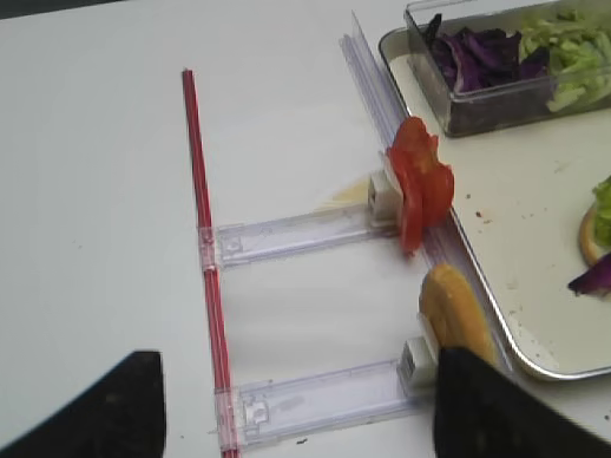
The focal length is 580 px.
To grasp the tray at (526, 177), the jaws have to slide right.
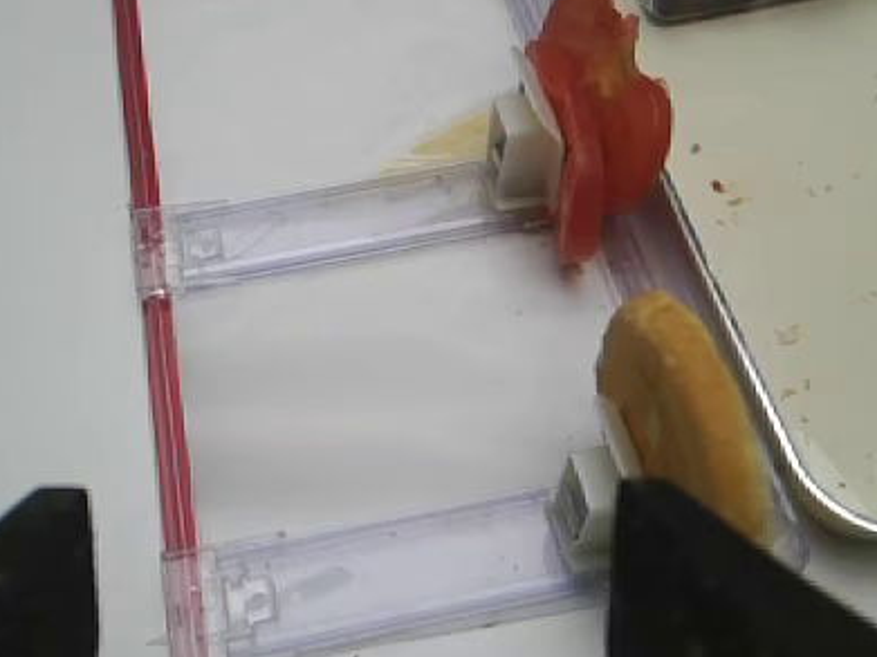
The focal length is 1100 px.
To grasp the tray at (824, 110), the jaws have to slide right.
